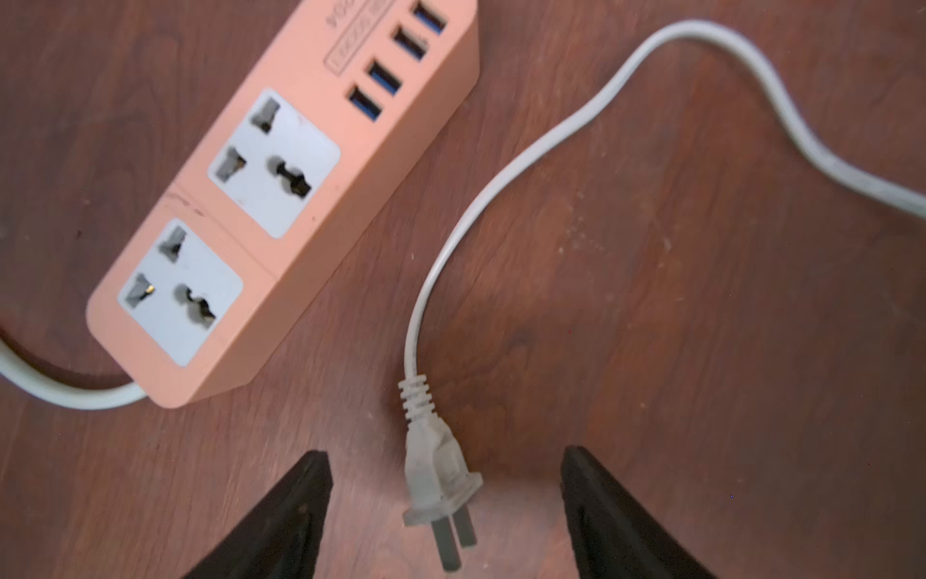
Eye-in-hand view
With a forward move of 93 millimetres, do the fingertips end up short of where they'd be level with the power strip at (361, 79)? nope
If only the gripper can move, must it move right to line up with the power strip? nope
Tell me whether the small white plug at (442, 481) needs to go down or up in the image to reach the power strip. up
